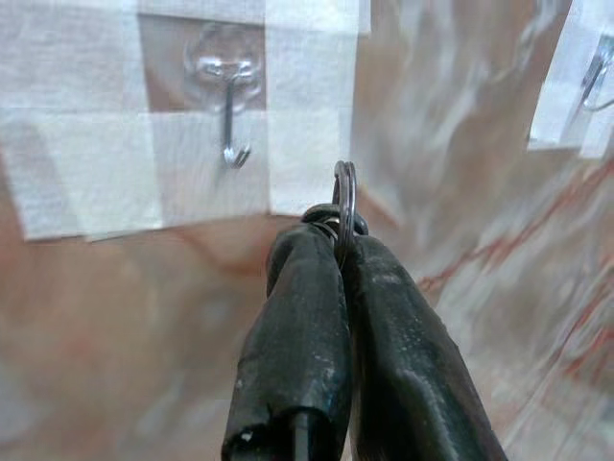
- Between the surface at (x=70, y=385) and the hook near (x=227, y=122), what's the distance?
- 100 mm
- Identify whichever of the surface at (x=587, y=256) and the hook near (x=227, y=122) lies farther from the camera.
- the surface at (x=587, y=256)
- What's the length of the vector from the surface at (x=263, y=310) to the surface at (x=295, y=42)?
- 92 mm
- Work out whether the surface at (x=263, y=310) or the surface at (x=70, y=385) is the more distant one.
- the surface at (x=70, y=385)
- Give me the difference in range between the surface at (x=431, y=60) and the surface at (x=295, y=42), the first being farther.
- 29 mm
- So how far away from us is the surface at (x=591, y=45) in this picture?
- 204 mm
